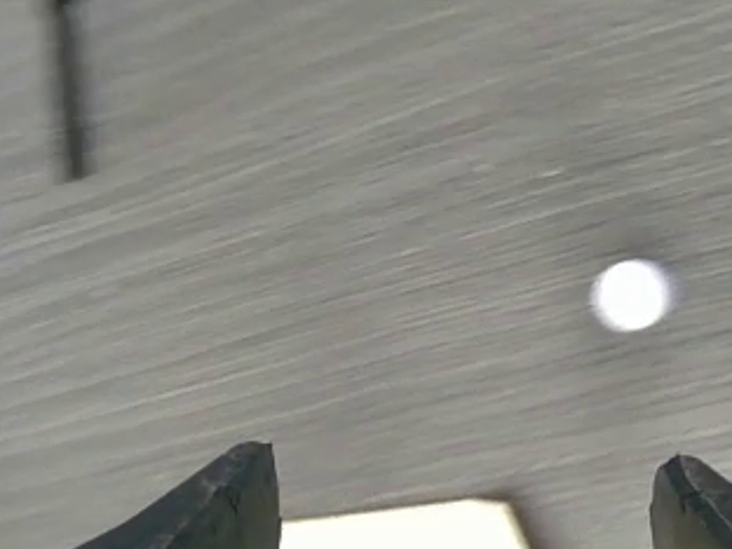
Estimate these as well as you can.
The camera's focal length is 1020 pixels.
Prompt: Depth reading at the point at (707, 383)?
Response: Roughly 290 millimetres.

Prompt: the point at (247, 505) further than 90 millimetres from cam
Response: yes

Prompt: For this image, determine the depth of the point at (500, 219).
Response: The camera is 318 millimetres from the point at (500, 219).

Prompt: Distance of the point at (505, 315) from the lens?
Response: The depth is 317 millimetres.

